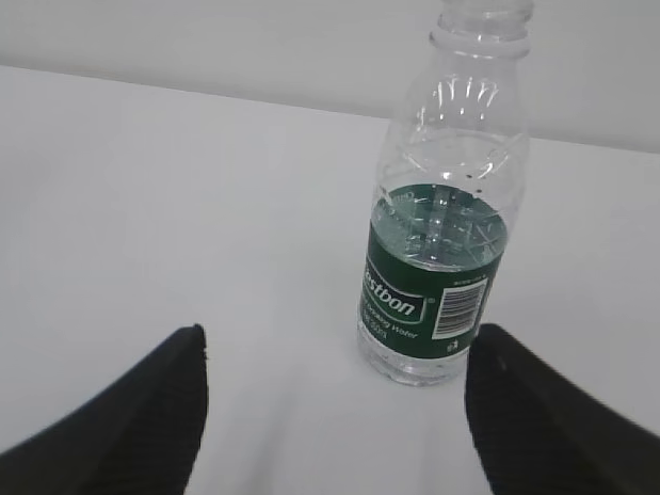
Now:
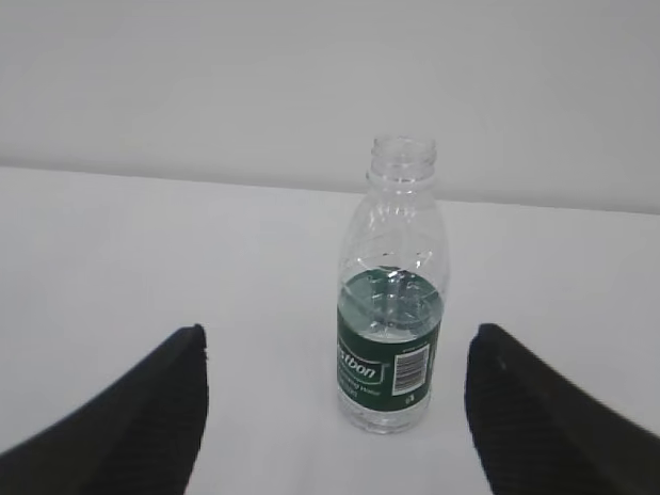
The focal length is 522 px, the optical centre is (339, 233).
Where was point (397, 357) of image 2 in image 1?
[445, 291]
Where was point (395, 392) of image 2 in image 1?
[436, 335]
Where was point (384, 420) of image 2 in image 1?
[412, 368]
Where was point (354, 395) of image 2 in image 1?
[382, 335]
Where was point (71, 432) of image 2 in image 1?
on the gripper
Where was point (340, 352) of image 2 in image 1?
[369, 282]
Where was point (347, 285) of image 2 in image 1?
[388, 194]
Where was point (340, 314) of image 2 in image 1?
[374, 231]
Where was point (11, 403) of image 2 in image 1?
out of view
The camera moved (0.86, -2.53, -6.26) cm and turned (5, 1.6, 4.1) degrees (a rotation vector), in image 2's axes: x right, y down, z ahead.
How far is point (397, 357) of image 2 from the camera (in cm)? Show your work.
Match in image 1: (445, 291)
Lens distortion: small
Without the rotation = (445, 291) rotated by (-5, -1.6, -4.1) degrees = (437, 330)
Shift in x = 437 - 397 = 40 px
Pixels from centre = 437 - 339 = 98 px
Depth = (focal length * move right - pixels from centre * move ahead) / shift = (522 * 0.86 - 98 * (-6.26)) / 40 = (448.92 - (-613.48)) / 40 = 1062.4 / 40 = 26.6 cm
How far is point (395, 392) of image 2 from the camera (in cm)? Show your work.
Match in image 1: (436, 335)
Lens distortion: small
Without the rotation = (436, 335) rotated by (-5, -1.6, -4.1) degrees = (432, 376)
Shift in x = 432 - 395 = 37 px
Pixels from centre = 432 - 339 = 93 px
Depth = (focal length * move right - pixels from centre * move ahead) / shift = (522 * 0.86 - 93 * (-6.26)) / 37 = (448.92 - (-582.18)) / 37 = 1031.1 / 37 = 27.9 cm
